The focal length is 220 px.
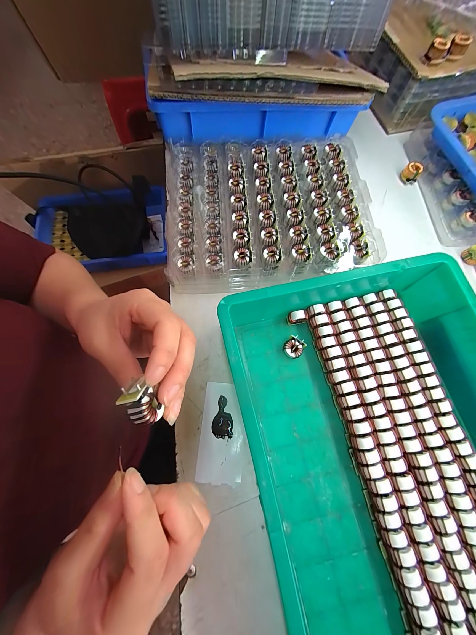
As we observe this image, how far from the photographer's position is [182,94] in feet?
1.055

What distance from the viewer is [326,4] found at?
29.6 centimetres

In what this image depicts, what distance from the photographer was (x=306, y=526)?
0.792 feet

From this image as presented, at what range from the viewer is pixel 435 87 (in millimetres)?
403

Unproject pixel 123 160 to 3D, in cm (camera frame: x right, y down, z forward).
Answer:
(-30.9, -42.5, 60.8)

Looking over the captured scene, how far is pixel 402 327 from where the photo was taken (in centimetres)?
28.9

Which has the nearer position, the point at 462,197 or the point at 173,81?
the point at 173,81

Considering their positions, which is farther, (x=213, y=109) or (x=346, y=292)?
(x=213, y=109)

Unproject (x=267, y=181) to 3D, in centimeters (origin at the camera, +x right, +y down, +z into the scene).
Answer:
(4.7, -21.3, 34.9)

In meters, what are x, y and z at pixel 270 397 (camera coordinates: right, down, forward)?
(0.043, 0.106, 0.287)

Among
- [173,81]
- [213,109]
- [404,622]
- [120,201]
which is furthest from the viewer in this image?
[120,201]

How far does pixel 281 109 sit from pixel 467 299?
395 mm

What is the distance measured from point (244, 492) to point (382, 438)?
172 mm

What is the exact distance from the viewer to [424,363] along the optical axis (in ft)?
0.897

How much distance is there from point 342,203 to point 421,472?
1.192ft

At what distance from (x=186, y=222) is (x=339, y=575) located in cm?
47.4

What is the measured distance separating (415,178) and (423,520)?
1.677 feet

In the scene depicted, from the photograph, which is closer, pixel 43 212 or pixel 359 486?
pixel 359 486

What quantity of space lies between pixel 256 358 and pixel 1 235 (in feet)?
1.013

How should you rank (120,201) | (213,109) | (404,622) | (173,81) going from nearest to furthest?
(404,622)
(173,81)
(213,109)
(120,201)

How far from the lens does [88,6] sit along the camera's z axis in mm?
394

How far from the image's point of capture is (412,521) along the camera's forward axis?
8.77 inches

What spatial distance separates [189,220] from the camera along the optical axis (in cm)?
34.1
